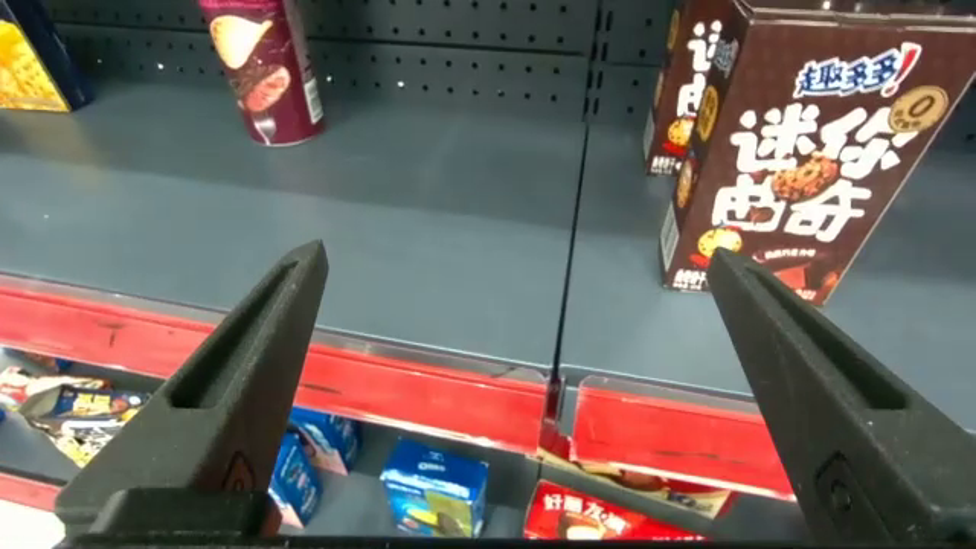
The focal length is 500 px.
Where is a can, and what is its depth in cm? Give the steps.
Pixel: (255, 25)
Opposite edges: (229, 78), (306, 52)
Apparent size = sqrt((306 - 229)^2 + (78 - 52)^2) = 81 px
Physical size ≈ 6.4 cm
Depth = focal length * physical size / apparent size = 500 * 6.4 / 81 = 39.5 cm
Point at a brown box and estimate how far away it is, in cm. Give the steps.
Pixel: (839, 81)
Opposite edges: (699, 117), (909, 172)
Apparent size = sqrt((909 - 699)^2 + (172 - 117)^2) = 217 px
Physical size ≈ 9.4 cm
Depth = focal length * physical size / apparent size = 500 * 9.4 / 217 = 21.7 cm
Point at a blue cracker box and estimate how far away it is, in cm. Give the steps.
Pixel: (435, 481)
Opposite edges: (385, 483), (484, 497)
Apparent size = sqrt((484 - 385)^2 + (497 - 483)^2) = 100 px
Physical size ≈ 10.0 cm
Depth = focal length * physical size / apparent size = 500 * 10.0 / 100 = 50.0 cm
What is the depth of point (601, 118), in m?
0.457
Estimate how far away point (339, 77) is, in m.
0.488
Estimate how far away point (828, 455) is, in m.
0.080
